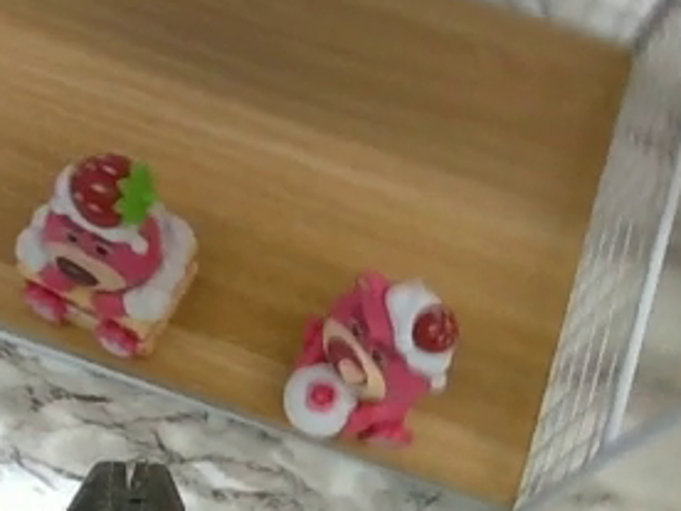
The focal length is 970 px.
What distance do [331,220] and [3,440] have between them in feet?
0.448

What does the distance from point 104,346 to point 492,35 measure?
0.635 feet

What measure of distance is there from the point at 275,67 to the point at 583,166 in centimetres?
11.8

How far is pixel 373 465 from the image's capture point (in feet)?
1.038

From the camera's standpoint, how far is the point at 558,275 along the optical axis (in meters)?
0.353

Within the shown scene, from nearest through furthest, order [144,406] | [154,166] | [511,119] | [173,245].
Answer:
[173,245] → [144,406] → [154,166] → [511,119]

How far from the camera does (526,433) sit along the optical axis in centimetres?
32.5

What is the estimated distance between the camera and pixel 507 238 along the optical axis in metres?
0.356

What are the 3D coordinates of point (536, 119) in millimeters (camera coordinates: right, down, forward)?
(70, -49, 381)

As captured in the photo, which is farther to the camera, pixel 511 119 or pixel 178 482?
pixel 511 119

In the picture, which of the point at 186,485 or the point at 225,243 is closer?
the point at 186,485

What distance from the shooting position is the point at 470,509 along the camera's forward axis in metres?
0.324

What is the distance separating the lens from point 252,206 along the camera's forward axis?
0.345m

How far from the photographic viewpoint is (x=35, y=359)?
32.1 cm

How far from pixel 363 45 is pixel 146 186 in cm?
14.5

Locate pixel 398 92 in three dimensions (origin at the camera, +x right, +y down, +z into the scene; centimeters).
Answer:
(2.0, -6.0, 37.7)

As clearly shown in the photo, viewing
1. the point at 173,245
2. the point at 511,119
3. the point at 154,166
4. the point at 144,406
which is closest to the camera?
the point at 173,245

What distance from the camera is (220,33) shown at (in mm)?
376

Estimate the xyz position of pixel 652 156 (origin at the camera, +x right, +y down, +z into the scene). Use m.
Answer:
(0.115, -0.036, 0.394)

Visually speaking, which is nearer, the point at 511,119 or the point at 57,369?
the point at 57,369

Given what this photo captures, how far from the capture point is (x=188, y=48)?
0.371 metres

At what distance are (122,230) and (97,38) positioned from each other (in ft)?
0.415

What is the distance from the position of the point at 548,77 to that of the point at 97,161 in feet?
0.641
